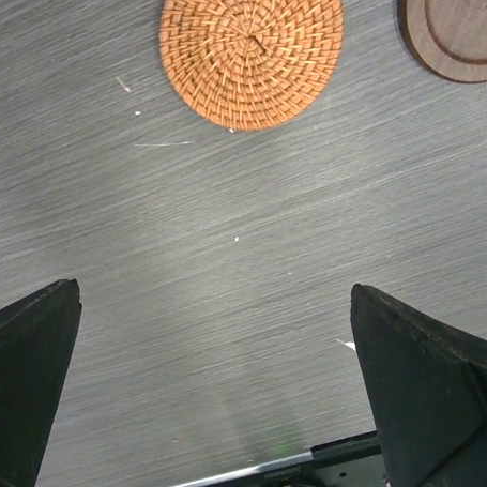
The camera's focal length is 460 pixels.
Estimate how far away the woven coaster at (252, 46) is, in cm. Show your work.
True span ≈ 9.6 cm
Edge pixels: (161, 51), (339, 51)
Apparent span = 339 − 161 = 178 px
Depth = focal length × true span ÷ apparent span = 460 × 9.6 ÷ 178 = 24.8 cm
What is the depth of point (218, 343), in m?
0.349
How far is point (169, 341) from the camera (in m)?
0.350
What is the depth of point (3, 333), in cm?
9.7
